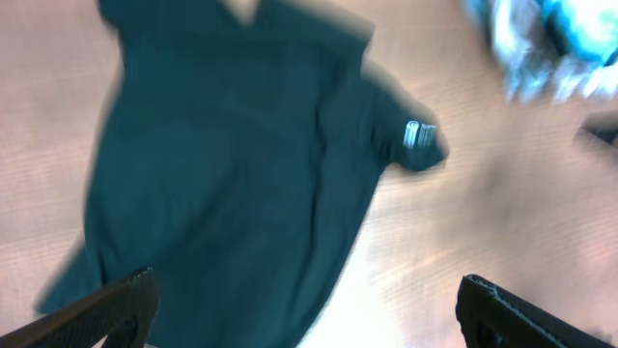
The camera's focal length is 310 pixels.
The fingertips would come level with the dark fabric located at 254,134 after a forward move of 39.0 centimeters.
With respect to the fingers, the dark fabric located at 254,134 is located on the left.
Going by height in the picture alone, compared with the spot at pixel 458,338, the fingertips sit higher.
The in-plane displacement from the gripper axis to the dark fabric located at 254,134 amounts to 8.7 centimeters to the left and 8.5 centimeters down.
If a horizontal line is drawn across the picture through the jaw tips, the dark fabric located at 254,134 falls above it.
